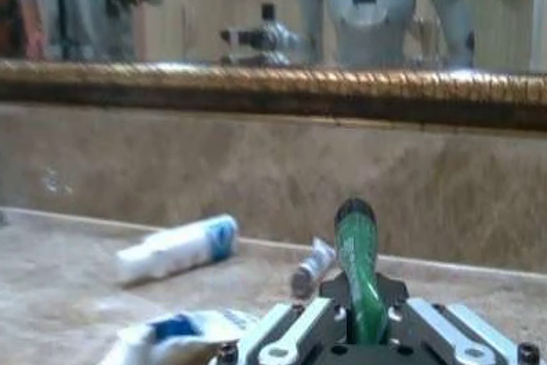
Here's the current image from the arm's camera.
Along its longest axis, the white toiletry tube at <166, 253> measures 13.7 cm.
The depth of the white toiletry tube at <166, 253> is 50.3 cm.
